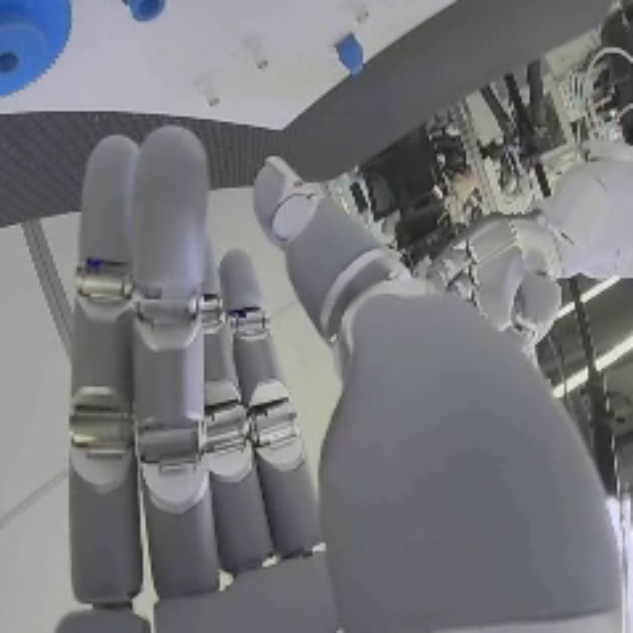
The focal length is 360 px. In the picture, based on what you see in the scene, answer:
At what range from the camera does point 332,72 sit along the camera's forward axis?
1.089ft

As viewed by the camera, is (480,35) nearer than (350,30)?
No

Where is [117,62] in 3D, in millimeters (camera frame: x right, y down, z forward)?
(-117, -120, 175)

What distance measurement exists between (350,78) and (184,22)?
0.779 feet

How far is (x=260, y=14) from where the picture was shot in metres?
0.206

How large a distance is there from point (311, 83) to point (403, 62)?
0.134m

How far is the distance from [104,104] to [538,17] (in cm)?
51.2

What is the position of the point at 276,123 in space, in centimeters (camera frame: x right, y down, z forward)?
(-4.6, -17.5, 38.7)

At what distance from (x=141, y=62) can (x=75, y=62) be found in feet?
0.141

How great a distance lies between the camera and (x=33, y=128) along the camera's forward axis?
0.578 feet

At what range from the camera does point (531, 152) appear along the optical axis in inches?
27.82

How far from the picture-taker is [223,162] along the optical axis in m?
0.430

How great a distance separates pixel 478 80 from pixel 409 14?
0.368 metres

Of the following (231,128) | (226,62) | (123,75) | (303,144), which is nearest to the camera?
(123,75)

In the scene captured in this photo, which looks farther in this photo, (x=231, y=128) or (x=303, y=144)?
(x=303, y=144)

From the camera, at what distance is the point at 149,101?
22.7cm

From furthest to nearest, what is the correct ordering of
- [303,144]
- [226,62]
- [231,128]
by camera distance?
1. [303,144]
2. [231,128]
3. [226,62]

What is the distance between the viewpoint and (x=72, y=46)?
14.3 cm

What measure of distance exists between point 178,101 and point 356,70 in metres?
0.149

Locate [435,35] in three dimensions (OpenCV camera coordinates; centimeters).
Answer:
(13.0, -25.6, 34.9)

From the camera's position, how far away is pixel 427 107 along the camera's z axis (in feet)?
1.952

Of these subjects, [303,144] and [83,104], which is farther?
[303,144]

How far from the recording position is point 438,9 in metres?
0.282
